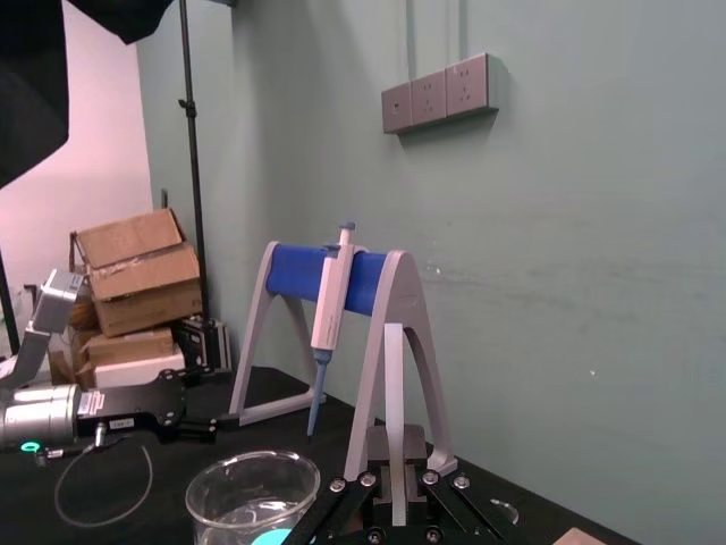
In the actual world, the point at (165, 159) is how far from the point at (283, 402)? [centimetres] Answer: 190.4 cm or so.
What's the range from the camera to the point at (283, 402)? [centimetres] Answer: The camera is 72.0 cm from the point at (283, 402).
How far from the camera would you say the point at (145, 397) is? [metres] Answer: It's about 0.450 m away.
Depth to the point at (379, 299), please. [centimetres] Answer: Depth: 45.9 cm.
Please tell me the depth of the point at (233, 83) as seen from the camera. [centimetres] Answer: I'd say 150.5 cm.
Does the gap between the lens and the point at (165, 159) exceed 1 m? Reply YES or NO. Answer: YES
